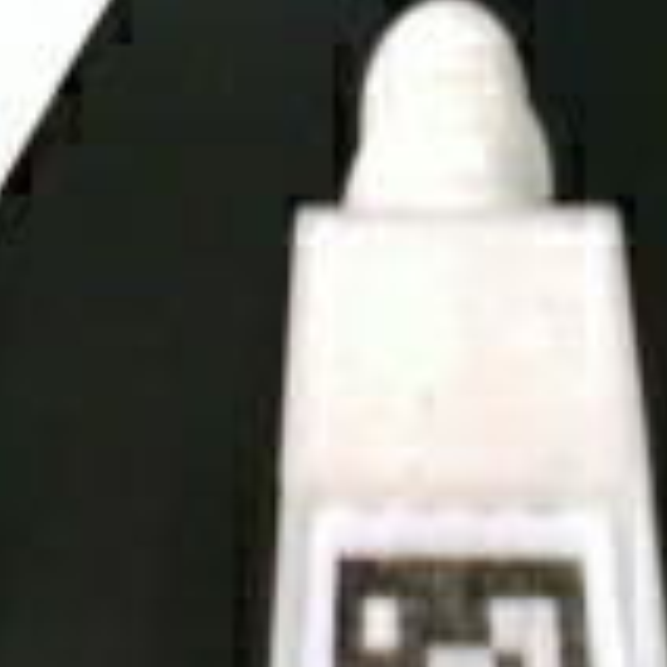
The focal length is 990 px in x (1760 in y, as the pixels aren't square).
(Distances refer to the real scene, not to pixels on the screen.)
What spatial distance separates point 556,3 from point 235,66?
0.05 m

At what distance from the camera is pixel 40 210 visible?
138mm

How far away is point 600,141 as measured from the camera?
14.6 centimetres

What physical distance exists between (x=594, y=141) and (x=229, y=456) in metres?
0.06

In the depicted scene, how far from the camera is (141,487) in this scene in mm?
120

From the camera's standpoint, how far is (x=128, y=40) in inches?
6.06

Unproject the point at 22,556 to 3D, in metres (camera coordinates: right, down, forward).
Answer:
(-0.036, 0.014, 0.116)

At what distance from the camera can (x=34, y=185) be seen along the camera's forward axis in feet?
0.46

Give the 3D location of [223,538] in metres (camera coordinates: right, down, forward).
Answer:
(-0.013, 0.014, 0.117)

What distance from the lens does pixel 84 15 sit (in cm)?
15.4

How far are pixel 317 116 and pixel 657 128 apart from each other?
51mm

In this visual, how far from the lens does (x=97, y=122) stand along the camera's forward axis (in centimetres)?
14.5

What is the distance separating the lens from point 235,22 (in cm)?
15.5

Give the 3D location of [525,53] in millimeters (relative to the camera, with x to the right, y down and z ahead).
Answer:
(30, -24, 154)

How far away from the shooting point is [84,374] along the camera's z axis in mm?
127
